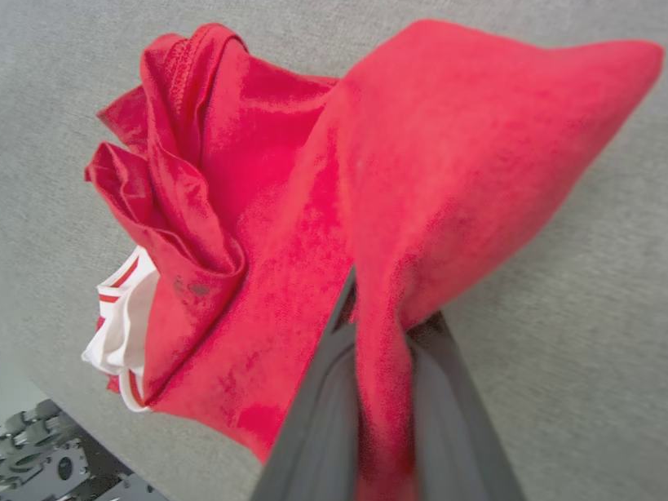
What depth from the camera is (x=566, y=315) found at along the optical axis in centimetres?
14.5

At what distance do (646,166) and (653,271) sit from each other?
0.043 m

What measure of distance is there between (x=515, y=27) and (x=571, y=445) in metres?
0.183

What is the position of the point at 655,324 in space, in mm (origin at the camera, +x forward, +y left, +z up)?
(133, -118, -27)

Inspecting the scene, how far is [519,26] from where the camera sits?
6.98 inches

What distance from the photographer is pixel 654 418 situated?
12.9cm

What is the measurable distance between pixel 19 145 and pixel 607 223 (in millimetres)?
367

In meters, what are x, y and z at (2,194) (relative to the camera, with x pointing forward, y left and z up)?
(0.296, 0.231, 0.039)

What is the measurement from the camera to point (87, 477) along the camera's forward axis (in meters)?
0.466

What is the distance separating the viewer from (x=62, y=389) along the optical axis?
0.256 meters

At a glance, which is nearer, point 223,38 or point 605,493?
point 605,493

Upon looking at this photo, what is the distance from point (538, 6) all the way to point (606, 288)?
0.447 feet

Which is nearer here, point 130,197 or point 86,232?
point 130,197

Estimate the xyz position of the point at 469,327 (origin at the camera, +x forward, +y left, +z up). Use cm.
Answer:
(15.8, -5.5, -3.1)

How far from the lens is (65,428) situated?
0.493 m

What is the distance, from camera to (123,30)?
281 mm

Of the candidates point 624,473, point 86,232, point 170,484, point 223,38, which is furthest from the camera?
point 86,232

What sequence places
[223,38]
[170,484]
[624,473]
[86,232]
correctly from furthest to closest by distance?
[86,232] > [170,484] > [223,38] > [624,473]

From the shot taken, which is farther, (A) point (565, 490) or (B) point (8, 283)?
(B) point (8, 283)

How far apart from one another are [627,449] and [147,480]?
241 mm

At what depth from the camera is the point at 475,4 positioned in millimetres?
189

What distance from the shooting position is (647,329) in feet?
0.439

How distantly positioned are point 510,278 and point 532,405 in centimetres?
4.9
